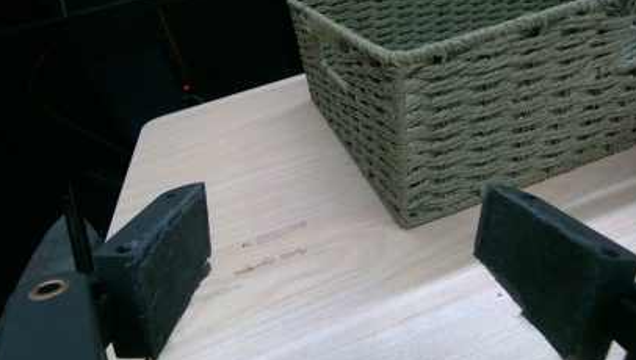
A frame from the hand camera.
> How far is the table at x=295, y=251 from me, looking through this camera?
approximately 9.6 in
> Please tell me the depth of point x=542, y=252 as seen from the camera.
approximately 3.1 in
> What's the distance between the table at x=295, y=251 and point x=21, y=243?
approximately 40.5 in
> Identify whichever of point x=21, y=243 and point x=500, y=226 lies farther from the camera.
point x=21, y=243
